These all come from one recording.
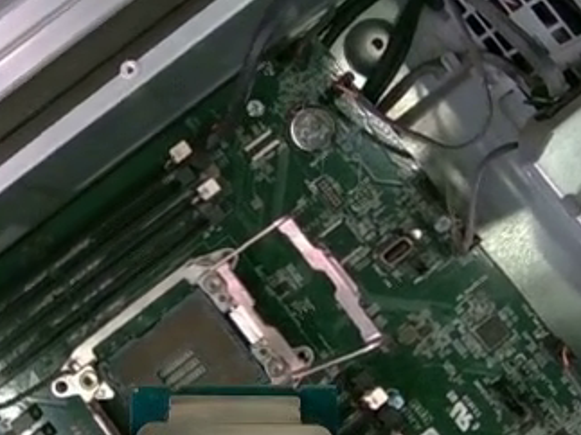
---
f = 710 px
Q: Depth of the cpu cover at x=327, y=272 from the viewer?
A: Approximately 10.8 inches.
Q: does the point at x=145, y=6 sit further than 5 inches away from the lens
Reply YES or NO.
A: YES.
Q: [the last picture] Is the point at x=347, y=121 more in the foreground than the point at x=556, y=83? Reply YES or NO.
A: NO.
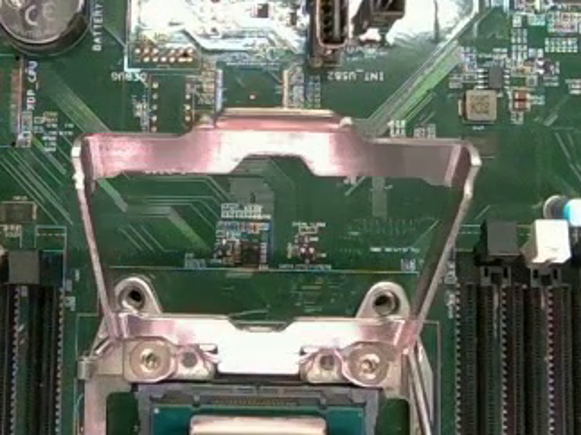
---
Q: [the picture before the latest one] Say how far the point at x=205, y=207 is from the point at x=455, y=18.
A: Approximately 5.9 inches.
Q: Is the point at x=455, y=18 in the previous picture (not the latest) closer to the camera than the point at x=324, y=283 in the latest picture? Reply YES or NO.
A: NO.
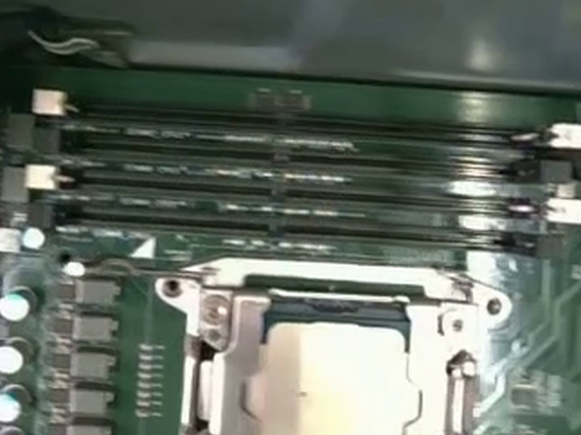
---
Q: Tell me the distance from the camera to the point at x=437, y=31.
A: Approximately 6.1 inches.
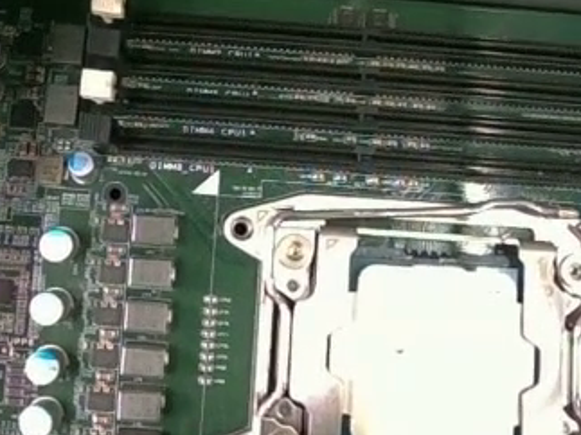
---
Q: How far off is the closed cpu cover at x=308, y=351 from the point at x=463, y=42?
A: Approximately 3.5 inches.
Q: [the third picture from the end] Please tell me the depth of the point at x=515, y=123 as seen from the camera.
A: Approximately 6.5 inches.
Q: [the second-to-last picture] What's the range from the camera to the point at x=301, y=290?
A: Approximately 8.3 inches.
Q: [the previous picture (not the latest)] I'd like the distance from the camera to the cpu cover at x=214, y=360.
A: Approximately 8.0 inches.
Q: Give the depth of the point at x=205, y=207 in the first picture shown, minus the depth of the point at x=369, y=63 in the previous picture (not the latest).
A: 5.1 inches.
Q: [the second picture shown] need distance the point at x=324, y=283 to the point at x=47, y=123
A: Approximately 2.8 inches.
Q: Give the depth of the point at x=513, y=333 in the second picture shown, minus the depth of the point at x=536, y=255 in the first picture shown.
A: -7.7 inches.
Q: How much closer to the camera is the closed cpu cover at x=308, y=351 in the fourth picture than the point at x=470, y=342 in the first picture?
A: 6.5 inches.
